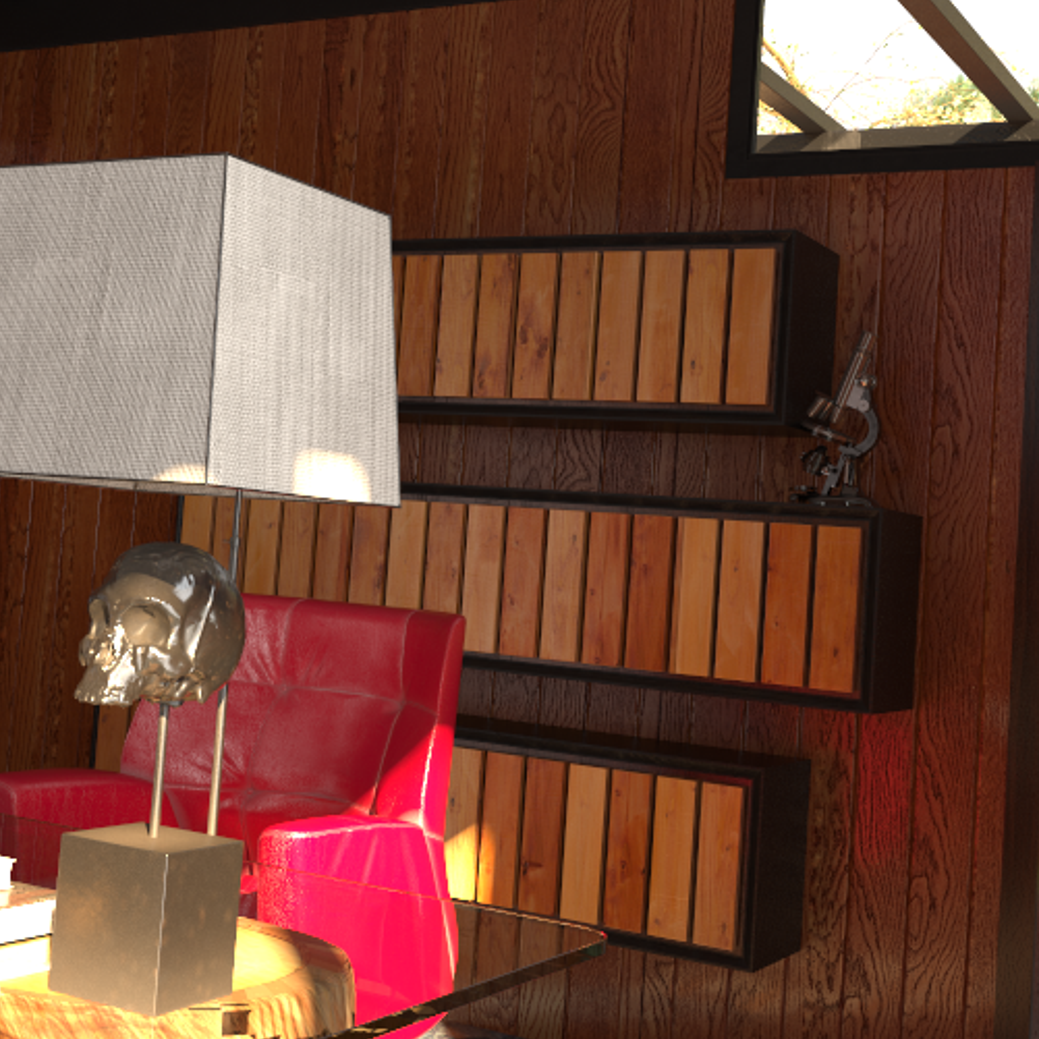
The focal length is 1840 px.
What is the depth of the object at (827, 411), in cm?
365.0
